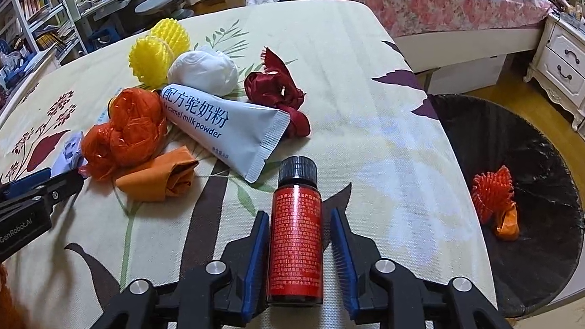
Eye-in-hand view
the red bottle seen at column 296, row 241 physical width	2 centimeters
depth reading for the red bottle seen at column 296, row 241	10 centimeters
